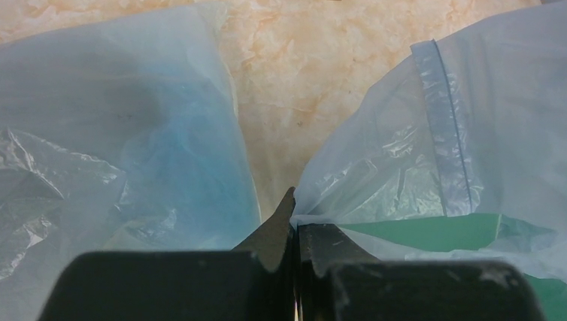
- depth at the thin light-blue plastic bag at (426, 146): 0.15 m.
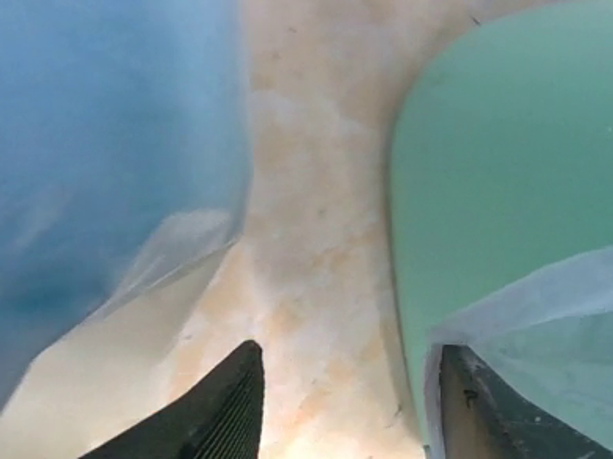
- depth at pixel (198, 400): 0.11 m.
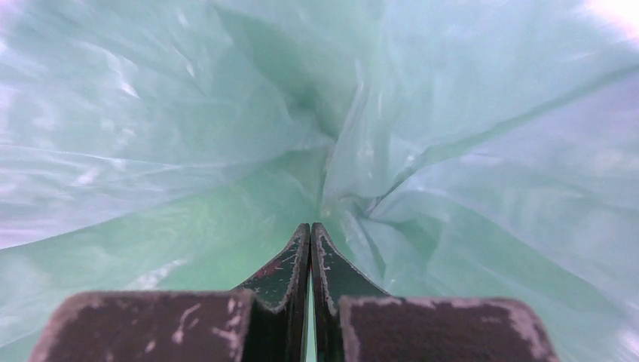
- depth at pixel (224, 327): 0.03 m.
